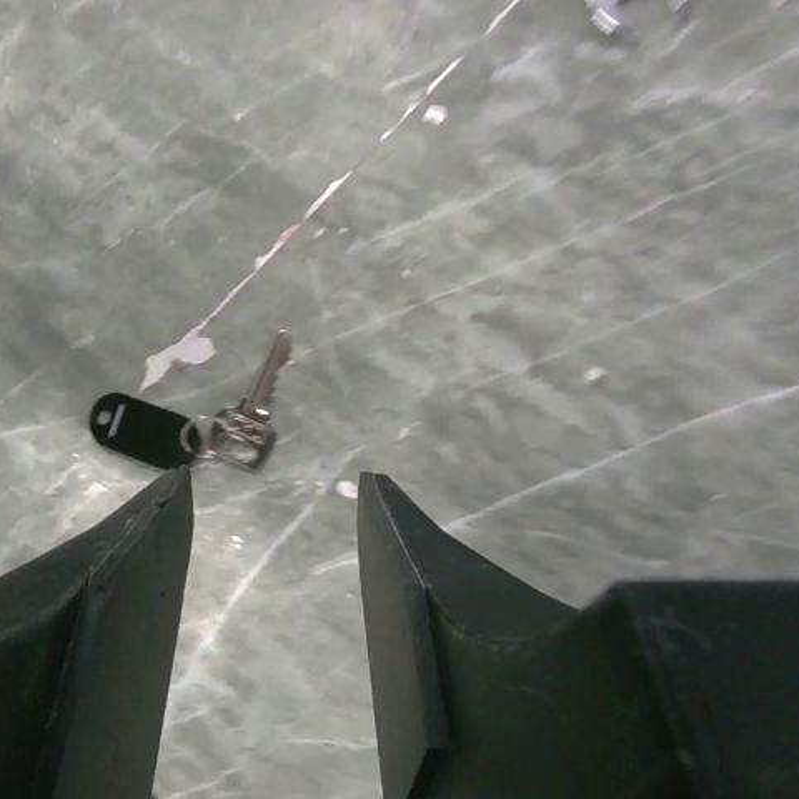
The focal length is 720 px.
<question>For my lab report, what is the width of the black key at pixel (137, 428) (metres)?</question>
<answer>Roughly 0.02 metres</answer>
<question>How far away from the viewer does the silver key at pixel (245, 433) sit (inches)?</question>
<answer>Roughly 11 inches</answer>
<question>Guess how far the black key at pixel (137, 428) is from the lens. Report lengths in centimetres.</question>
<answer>Roughly 28 centimetres</answer>
